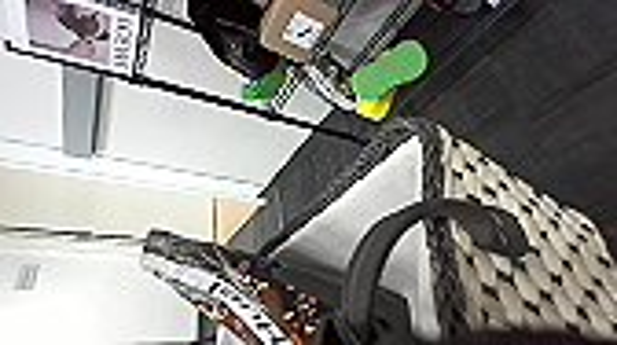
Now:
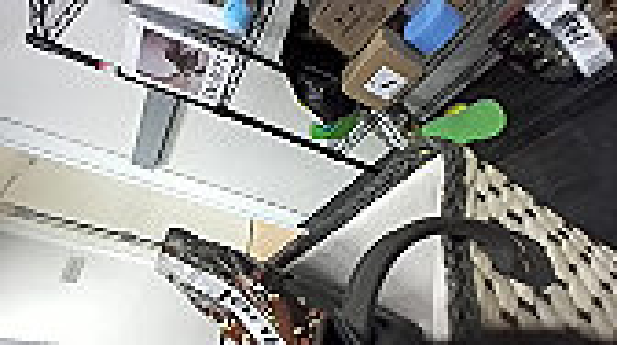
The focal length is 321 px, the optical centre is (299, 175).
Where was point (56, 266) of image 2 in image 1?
[6, 275]
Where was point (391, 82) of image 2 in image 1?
[307, 30]
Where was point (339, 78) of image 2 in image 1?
[257, 31]
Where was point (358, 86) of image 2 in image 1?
[276, 37]
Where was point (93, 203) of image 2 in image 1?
[36, 205]
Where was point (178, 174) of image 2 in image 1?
[119, 160]
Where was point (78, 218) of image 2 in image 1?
[24, 223]
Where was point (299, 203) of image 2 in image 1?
[253, 174]
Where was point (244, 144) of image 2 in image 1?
[183, 119]
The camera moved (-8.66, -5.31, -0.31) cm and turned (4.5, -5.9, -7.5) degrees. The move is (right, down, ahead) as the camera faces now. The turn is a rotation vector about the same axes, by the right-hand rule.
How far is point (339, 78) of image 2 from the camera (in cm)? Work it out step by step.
Match in image 1: (257, 31)
Lens distortion: small
Without the rotation = (257, 31) rotated by (-4.5, 5.9, 7.5) degrees = (308, 59)
Disparity in x = 308 − 339 = -31 px
Pixels from centre = 308 − 299 = 9 px
Depth = (focal length × move right − pixels from centre × move ahead) ÷ disparity = (321 × (-8.66) − 9 × (-0.31)) ÷ (-31) = (-2779.86 − (-2.79)) ÷ (-31) = -2777.07 ÷ (-31) = 89.6 cm
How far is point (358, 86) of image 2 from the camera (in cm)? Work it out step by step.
Match in image 1: (276, 37)
Lens distortion: small
Without the rotation = (276, 37) rotated by (-4.5, 5.9, 7.5) degrees = (325, 66)
Disparity in x = 325 − 358 = -33 px
Pixels from centre = 325 − 299 = 26 px
Depth = (focal length × move right − pixels from centre × move ahead) ÷ disparity = (321 × (-8.66) − 26 × (-0.31)) ÷ (-33) = (-2779.86 − (-8.06)) ÷ (-33) = -2771.8 ÷ (-33) = 84.0 cm
